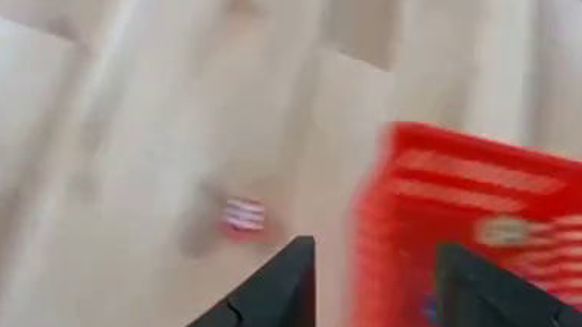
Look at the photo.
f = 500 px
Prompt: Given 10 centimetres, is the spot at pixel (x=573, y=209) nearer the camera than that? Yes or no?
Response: no

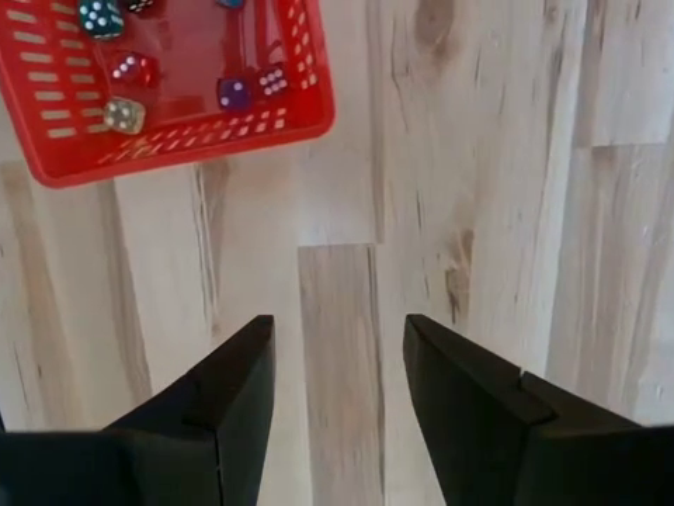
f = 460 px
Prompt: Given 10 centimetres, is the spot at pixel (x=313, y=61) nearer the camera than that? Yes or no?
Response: no

